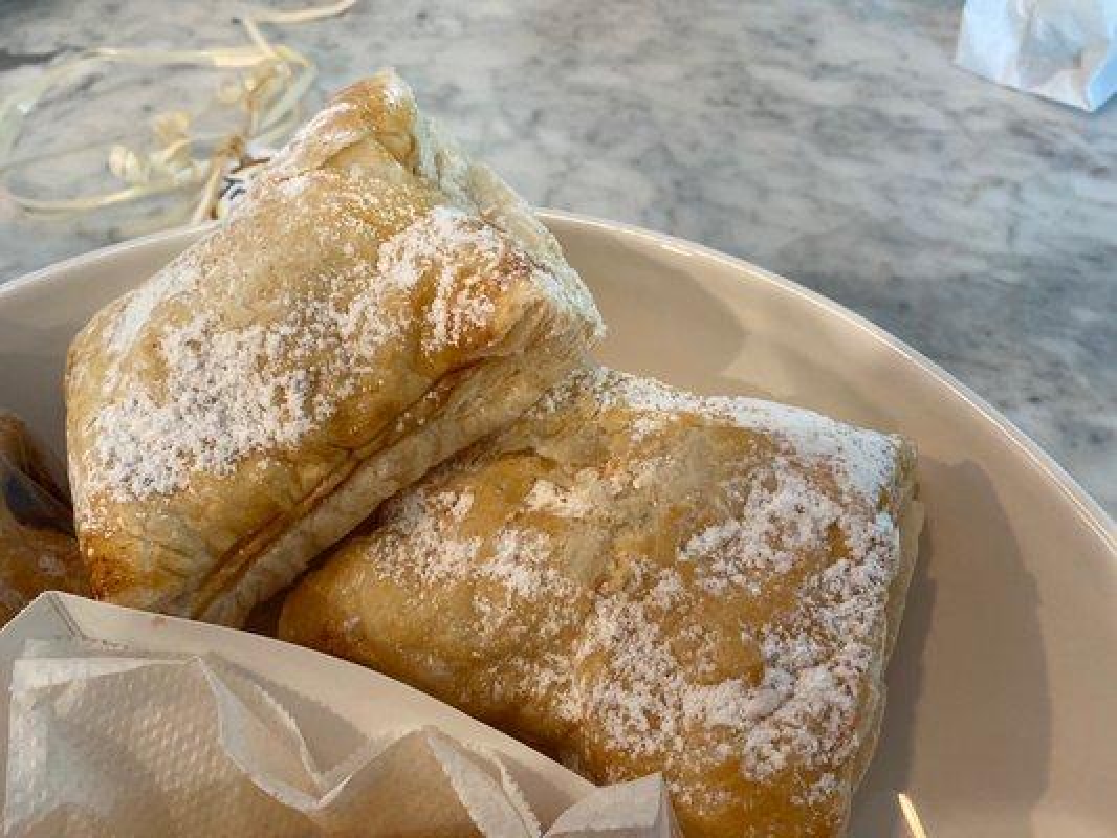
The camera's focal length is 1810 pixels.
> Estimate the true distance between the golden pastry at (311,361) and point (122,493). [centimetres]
roughly 3.9 cm
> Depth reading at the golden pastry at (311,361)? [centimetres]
roughly 30.3 cm
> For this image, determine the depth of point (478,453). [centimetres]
roughly 32.0 cm
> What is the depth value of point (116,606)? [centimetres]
roughly 30.0 cm
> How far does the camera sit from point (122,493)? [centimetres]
roughly 30.4 cm
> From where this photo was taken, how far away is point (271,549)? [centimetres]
roughly 31.3 cm
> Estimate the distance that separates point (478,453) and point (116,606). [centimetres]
roughly 6.7 cm
